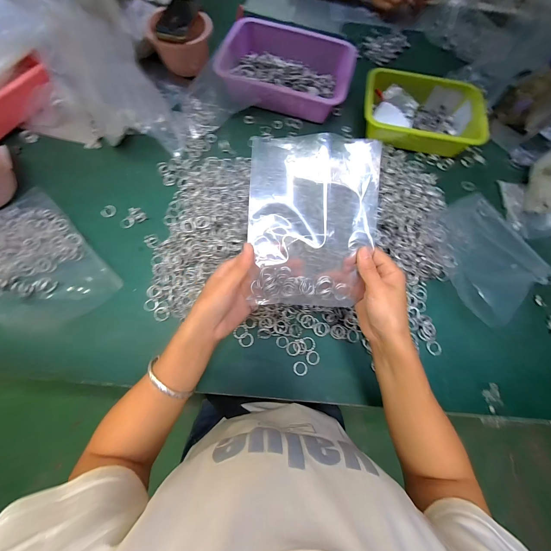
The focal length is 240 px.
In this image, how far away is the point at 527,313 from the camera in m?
0.470

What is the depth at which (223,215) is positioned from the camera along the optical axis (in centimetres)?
45.1

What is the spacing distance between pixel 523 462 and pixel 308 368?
129.8cm

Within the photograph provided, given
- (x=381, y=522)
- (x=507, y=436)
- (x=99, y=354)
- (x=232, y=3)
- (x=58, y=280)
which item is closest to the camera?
(x=381, y=522)

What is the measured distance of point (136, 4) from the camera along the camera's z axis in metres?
0.552

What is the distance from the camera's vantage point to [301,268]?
0.456m

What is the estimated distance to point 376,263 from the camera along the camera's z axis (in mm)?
284

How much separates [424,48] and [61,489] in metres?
1.188

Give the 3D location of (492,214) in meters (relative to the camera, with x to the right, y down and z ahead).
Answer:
(0.497, -0.139, 0.560)

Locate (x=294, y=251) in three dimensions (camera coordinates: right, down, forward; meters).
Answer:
(0.035, -0.044, 0.457)

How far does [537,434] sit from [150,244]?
157.8 centimetres

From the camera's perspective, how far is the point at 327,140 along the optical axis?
25.9cm

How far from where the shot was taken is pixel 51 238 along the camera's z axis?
0.453 m

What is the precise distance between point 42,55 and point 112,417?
65.5 centimetres

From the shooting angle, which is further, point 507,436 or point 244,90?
point 507,436

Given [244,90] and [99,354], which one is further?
[244,90]

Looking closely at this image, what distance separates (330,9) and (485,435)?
1778 millimetres

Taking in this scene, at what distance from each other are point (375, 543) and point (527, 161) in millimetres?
824

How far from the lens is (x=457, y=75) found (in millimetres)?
678

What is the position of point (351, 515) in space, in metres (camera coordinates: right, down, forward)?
(0.059, 0.188, 0.192)

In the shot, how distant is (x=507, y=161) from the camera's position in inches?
23.37

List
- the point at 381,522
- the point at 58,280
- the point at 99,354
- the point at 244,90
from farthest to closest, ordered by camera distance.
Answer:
the point at 244,90
the point at 99,354
the point at 58,280
the point at 381,522

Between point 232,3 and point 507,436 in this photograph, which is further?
point 507,436
